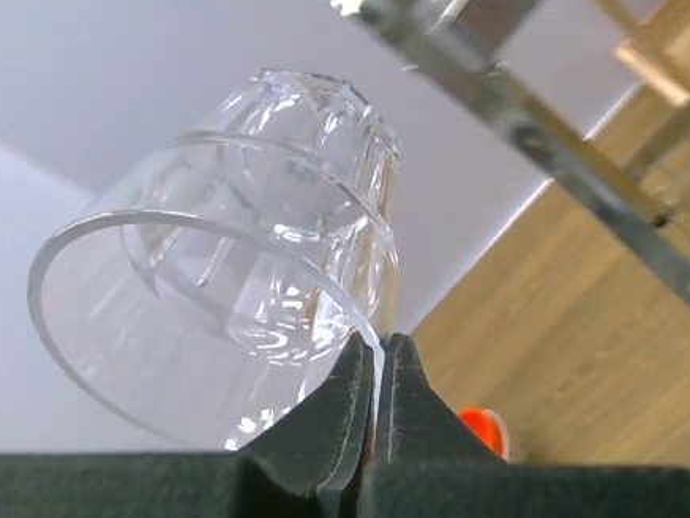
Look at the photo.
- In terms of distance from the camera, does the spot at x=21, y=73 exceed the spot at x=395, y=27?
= Yes.
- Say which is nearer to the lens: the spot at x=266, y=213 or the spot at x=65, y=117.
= spot at x=266, y=213
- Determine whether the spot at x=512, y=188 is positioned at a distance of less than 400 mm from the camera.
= No.
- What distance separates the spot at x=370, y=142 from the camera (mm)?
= 176
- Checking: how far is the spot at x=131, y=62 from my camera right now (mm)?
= 778
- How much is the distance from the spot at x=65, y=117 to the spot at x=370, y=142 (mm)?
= 739
